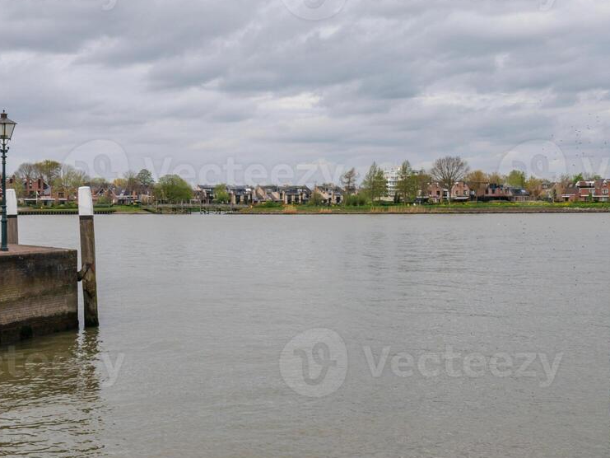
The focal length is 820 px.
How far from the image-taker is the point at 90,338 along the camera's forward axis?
877 inches

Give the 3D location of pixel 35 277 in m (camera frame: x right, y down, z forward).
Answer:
(-6.67, 1.18, 21.07)

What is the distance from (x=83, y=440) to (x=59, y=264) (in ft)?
32.8

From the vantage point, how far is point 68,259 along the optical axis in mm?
22293

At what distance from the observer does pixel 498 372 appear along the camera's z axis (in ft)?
56.6

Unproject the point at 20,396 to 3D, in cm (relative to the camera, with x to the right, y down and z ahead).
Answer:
(-516, 304, 1550)

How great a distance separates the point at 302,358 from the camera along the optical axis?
1930cm

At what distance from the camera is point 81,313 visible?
26338 mm

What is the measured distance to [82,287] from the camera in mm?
23832

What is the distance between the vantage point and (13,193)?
27.1 m

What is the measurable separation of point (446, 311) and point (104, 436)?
16566 millimetres

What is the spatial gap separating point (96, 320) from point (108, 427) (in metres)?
10.7

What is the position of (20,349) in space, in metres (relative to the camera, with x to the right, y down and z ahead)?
(-6.63, 2.81, 19.89)

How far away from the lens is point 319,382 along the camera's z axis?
16.5 metres

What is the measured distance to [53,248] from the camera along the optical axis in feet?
73.3
